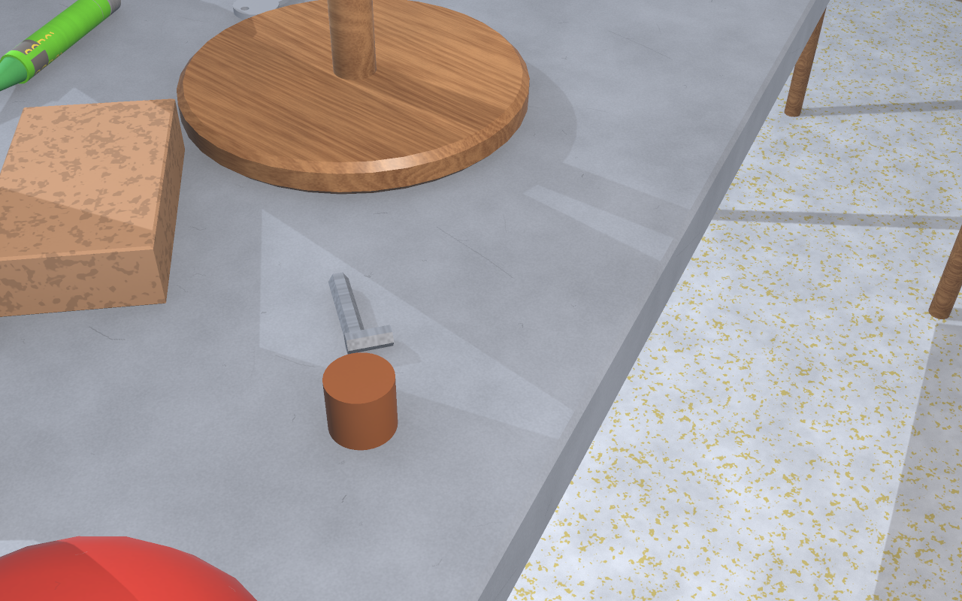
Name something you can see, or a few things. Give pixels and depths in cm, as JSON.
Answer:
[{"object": "key", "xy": [255, 7], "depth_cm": 49.7}, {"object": "cap", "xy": [361, 400], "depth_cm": 28.1}]

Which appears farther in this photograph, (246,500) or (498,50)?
(498,50)

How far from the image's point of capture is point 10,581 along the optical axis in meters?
0.172

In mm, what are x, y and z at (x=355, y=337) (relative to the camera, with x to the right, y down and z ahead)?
(-38, 11, 319)

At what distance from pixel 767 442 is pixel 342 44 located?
968 mm

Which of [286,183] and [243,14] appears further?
[243,14]

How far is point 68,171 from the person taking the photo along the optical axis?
35.4 cm

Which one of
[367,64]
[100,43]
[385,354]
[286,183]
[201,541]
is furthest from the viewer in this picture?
[100,43]

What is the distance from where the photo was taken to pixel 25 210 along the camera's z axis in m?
0.336

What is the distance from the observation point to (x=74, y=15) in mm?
467

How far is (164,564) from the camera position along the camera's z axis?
0.598ft

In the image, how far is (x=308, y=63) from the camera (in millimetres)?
434

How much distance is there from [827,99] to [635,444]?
3.067 feet

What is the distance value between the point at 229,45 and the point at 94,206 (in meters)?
0.133

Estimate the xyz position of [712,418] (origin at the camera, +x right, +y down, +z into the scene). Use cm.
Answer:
(28.5, 14.5, 128.1)

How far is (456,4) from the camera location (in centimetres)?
51.0

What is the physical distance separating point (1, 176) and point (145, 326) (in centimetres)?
7.7

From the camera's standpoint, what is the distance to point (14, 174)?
1.154ft
